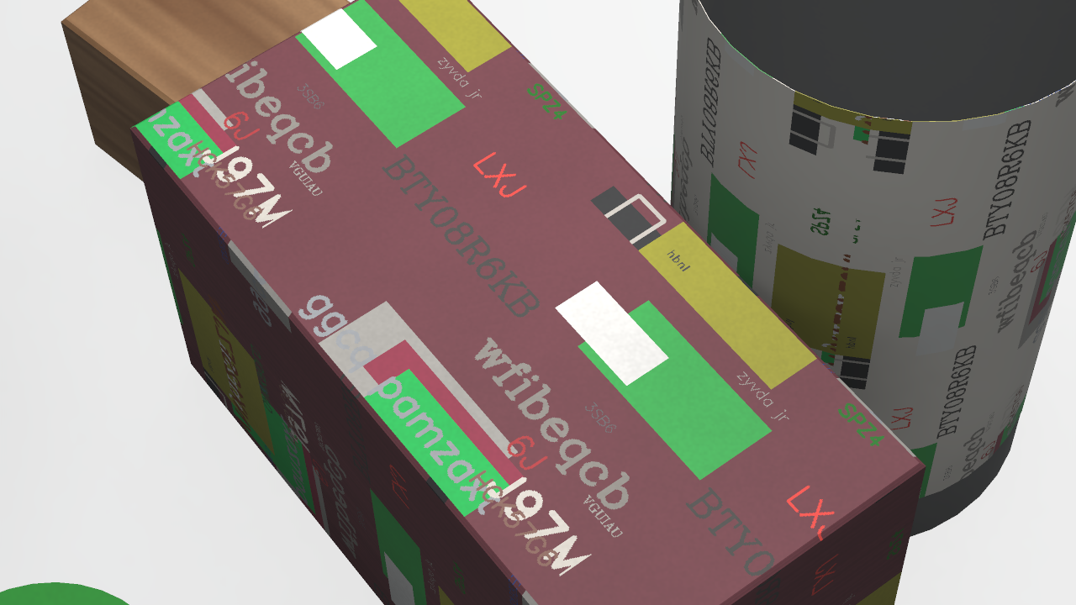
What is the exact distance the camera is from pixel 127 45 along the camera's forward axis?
0.472 metres

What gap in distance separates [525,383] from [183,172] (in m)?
0.072

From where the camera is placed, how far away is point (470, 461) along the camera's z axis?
37.7cm

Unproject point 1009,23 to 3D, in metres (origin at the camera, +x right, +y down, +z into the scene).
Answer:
(0.064, -0.038, 0.330)

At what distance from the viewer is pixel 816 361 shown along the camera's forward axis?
38.6 cm

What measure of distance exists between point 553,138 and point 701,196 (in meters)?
0.032

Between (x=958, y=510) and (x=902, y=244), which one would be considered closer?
(x=902, y=244)

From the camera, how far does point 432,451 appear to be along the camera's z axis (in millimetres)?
378

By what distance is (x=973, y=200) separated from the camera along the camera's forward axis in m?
0.364

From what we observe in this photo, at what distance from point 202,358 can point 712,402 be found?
0.126m

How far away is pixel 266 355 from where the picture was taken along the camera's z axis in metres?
0.420

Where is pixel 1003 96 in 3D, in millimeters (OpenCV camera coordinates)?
(66, -29, 344)

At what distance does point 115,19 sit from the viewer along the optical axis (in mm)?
475

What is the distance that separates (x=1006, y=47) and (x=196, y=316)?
178mm

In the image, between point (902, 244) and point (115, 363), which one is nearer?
point (902, 244)

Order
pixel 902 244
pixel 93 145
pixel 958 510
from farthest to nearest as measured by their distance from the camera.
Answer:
pixel 93 145 → pixel 958 510 → pixel 902 244

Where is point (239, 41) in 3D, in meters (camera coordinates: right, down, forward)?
(-0.058, -0.051, 0.472)

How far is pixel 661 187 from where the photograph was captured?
1.645ft

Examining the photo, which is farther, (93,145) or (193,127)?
(93,145)

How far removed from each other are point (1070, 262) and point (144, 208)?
190 mm

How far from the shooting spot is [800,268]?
0.384m

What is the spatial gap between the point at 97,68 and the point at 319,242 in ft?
0.330

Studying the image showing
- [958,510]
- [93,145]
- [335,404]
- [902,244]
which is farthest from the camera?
[93,145]
